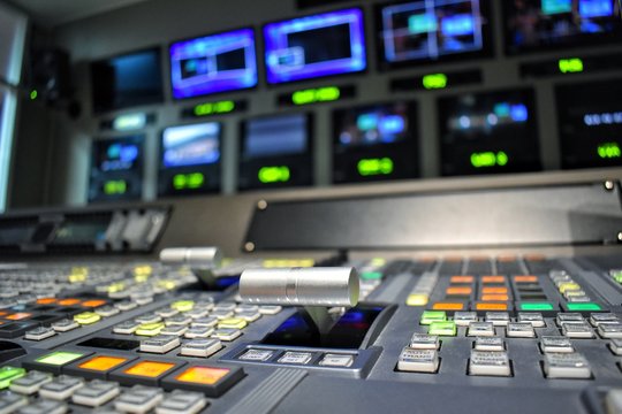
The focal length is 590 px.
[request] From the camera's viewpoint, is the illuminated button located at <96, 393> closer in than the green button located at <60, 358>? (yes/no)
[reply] yes
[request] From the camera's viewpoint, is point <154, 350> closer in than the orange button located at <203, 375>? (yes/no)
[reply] no
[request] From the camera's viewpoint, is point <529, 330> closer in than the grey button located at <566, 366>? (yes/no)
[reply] no
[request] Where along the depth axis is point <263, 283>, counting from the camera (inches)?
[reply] around 9.8 in
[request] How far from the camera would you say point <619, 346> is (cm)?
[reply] around 21.5 cm
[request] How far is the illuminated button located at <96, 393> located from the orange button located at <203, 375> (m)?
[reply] around 0.036 m
